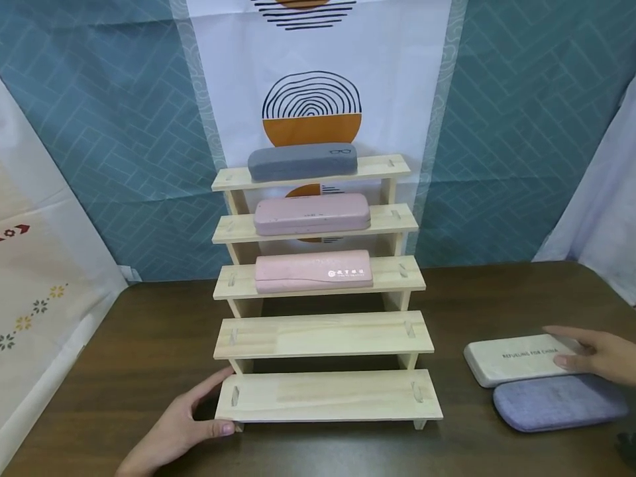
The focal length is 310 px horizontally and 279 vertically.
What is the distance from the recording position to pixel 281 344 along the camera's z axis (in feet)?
1.43

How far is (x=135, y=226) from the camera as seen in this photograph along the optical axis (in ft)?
1.89

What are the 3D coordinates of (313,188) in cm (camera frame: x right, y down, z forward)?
(-0.9, -10.1, 57.2)

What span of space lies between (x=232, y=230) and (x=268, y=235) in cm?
6.1

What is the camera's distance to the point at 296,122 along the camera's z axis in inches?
19.12

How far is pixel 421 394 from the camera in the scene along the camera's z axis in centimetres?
42.4

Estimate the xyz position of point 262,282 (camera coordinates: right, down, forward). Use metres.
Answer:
(-0.078, 0.068, 0.429)

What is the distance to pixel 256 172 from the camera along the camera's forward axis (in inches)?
17.47

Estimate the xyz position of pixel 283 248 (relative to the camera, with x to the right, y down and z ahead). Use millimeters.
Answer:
(-72, 24, 649)

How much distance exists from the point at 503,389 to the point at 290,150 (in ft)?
1.57

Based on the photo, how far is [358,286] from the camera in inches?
16.88

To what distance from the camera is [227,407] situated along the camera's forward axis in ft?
1.39

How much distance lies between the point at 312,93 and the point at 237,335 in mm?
411

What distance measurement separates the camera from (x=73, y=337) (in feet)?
1.88

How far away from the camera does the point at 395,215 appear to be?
469 millimetres

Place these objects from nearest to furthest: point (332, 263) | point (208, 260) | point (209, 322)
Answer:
point (332, 263) → point (209, 322) → point (208, 260)

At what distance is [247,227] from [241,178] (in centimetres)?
9.0

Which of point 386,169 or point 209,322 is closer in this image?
point 386,169

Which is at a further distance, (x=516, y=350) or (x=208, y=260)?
(x=208, y=260)

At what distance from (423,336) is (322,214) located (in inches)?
9.02

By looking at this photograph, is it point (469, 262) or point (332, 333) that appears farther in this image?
point (469, 262)

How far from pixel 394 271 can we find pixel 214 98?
1.249ft

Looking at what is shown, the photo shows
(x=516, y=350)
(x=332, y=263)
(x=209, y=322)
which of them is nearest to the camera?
(x=332, y=263)
